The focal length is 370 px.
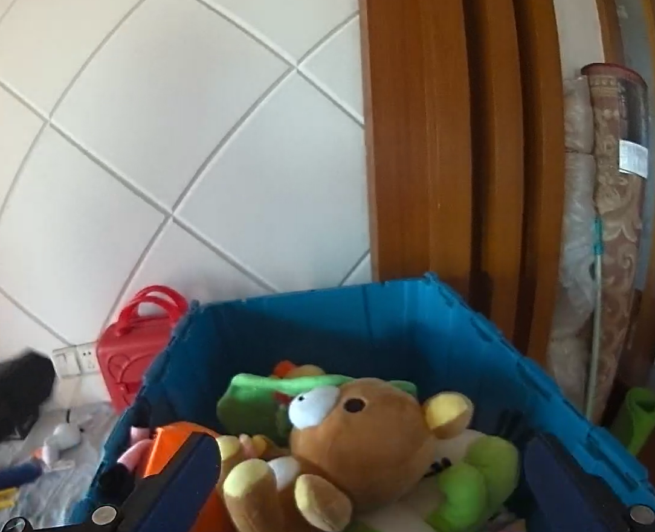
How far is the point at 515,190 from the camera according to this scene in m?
0.744

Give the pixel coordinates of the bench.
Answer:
(49, 473)

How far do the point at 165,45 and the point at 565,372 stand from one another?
1.348m

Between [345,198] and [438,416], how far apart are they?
0.658 metres

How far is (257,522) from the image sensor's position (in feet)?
0.556

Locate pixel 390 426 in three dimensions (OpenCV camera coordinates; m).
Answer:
(0.040, 0.104, 0.224)

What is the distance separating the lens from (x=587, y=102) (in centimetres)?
77.5

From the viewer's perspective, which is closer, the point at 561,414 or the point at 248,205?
the point at 561,414

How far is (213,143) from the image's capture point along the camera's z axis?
2.477 ft

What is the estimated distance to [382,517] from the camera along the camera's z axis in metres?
0.220

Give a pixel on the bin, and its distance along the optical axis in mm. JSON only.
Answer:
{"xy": [321, 316], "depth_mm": 606}

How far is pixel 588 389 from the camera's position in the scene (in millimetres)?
891

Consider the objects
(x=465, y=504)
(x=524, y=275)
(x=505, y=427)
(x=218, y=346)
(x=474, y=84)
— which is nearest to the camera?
(x=465, y=504)

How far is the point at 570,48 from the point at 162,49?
1128 mm

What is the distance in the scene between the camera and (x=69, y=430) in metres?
0.644

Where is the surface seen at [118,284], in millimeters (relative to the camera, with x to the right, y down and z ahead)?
(-488, 23, 774)

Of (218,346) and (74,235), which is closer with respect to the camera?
(218,346)

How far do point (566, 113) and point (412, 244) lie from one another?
57.1 centimetres

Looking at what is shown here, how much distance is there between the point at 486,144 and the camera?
72.0 centimetres
